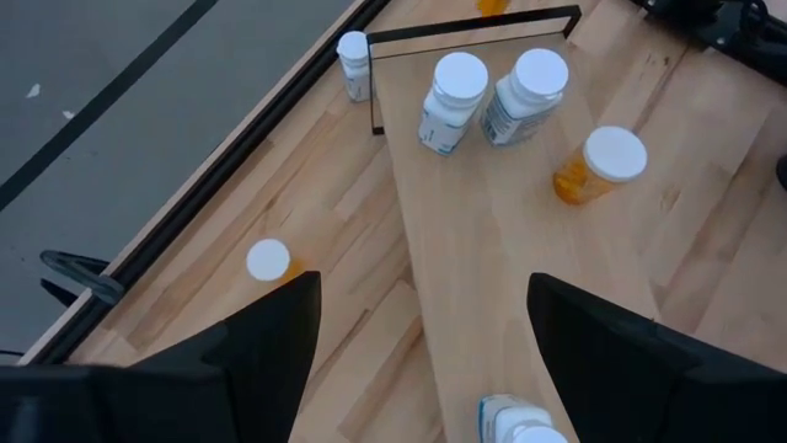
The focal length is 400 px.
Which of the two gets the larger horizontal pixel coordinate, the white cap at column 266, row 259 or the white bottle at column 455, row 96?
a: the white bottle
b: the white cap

a: the white bottle

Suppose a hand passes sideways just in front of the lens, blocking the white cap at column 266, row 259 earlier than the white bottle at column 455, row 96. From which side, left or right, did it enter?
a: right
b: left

b: left

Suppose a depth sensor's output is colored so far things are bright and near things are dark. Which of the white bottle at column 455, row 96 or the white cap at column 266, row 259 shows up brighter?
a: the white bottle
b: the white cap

b: the white cap

